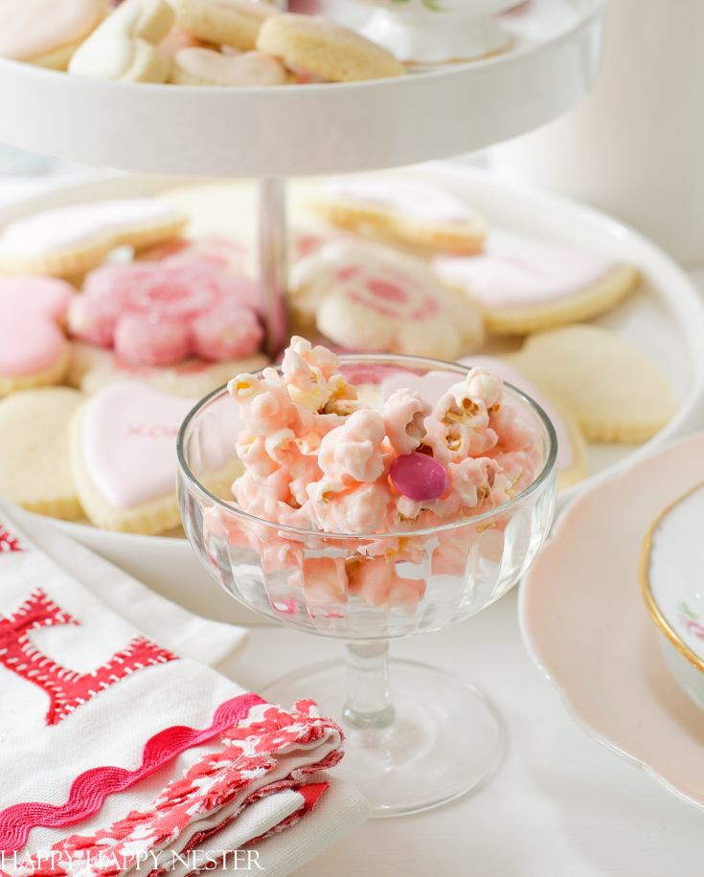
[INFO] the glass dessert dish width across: 83 millimetres.
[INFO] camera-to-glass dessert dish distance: 378 millimetres.
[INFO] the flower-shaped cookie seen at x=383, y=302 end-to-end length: 72 millimetres.
